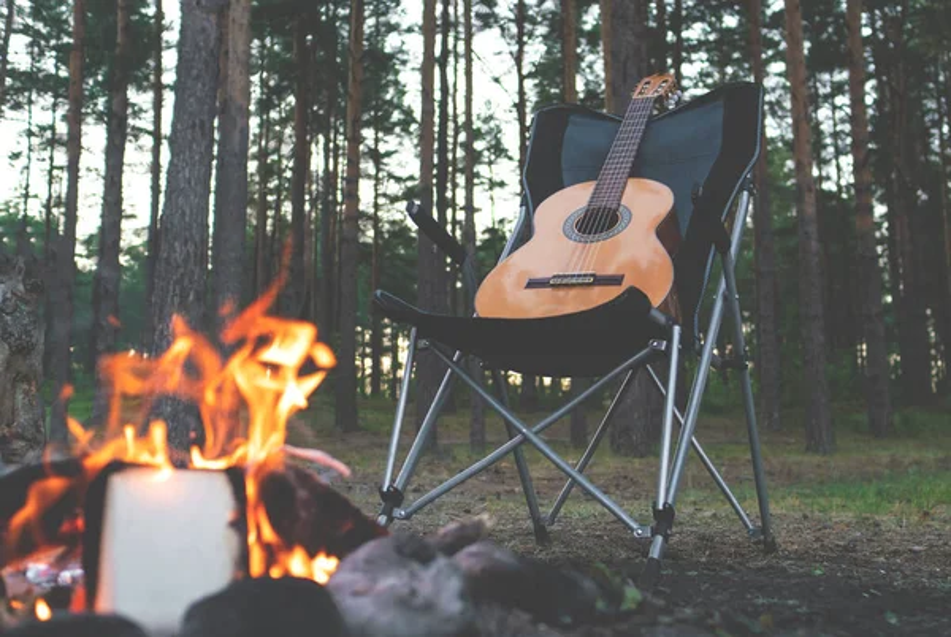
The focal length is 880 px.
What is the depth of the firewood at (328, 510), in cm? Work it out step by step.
Opposite edges: (265, 476), (356, 549)
True span ≈ 24.5 cm
Span in the image = √((356 - 265)² + (549 - 476)²) = 117 px
Distance = focal length · true span / span in the image = 880 · 24.5 / 117 = 184.3 cm
